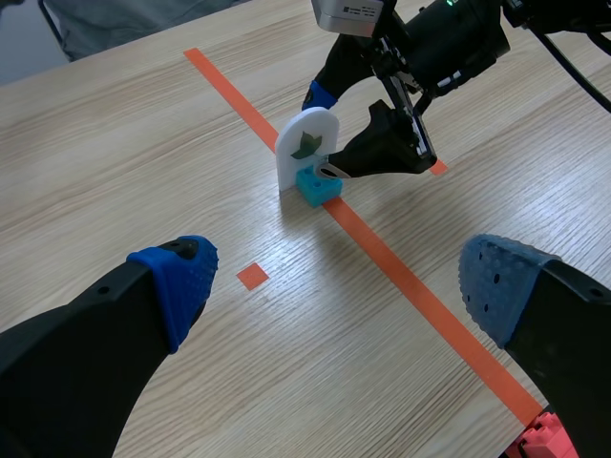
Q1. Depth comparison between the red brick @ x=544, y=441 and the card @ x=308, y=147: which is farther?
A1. the card

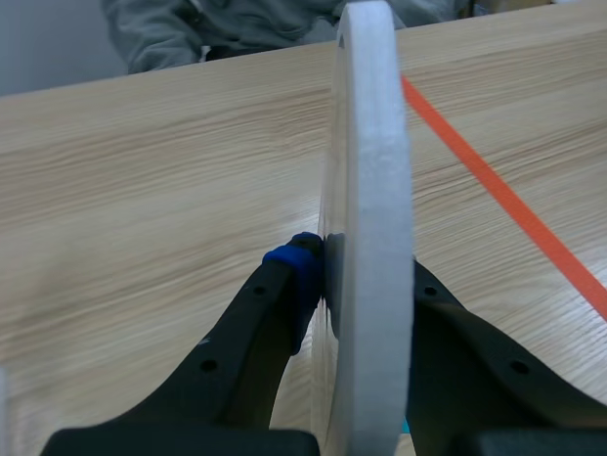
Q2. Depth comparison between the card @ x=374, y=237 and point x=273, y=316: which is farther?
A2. point x=273, y=316

